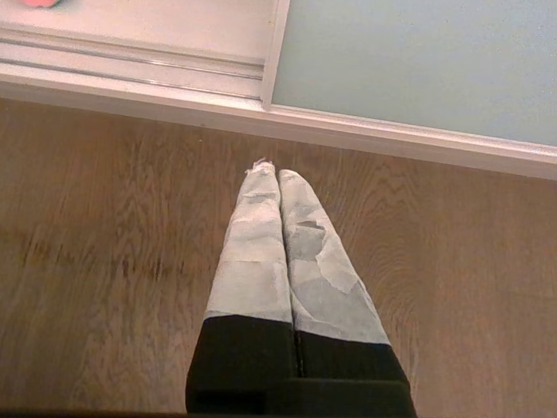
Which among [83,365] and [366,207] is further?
[366,207]

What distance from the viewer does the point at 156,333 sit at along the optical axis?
64.1 cm

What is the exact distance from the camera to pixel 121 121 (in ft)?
2.431

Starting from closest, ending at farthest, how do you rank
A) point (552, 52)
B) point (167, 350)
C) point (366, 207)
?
point (552, 52) → point (167, 350) → point (366, 207)

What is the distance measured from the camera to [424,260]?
2.432 ft

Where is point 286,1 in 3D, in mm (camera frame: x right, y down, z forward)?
(8, -244, 482)

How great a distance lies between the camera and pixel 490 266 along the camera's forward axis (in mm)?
756

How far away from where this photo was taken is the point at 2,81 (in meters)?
0.681

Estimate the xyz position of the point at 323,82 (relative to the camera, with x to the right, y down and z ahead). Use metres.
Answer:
(0.066, -0.191, 0.630)

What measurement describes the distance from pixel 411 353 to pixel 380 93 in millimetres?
417

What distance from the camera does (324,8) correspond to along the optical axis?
1.625ft

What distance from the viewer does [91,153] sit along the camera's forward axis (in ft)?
2.344

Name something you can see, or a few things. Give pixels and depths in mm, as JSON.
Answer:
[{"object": "sliding door", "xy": [464, 54], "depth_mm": 555}, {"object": "floor", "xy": [82, 239], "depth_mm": 667}]

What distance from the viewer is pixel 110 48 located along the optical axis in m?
0.702

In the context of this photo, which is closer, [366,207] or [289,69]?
[289,69]

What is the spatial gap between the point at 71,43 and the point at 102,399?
603 mm

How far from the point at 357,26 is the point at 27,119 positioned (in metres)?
0.603

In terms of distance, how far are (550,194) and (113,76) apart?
0.836 metres
